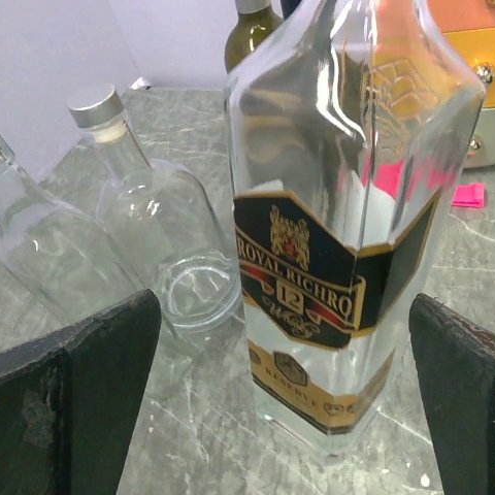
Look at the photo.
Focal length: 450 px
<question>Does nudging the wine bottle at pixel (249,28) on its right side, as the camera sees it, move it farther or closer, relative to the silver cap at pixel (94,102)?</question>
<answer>Closer.</answer>
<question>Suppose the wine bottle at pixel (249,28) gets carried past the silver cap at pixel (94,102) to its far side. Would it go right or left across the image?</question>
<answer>Left.</answer>
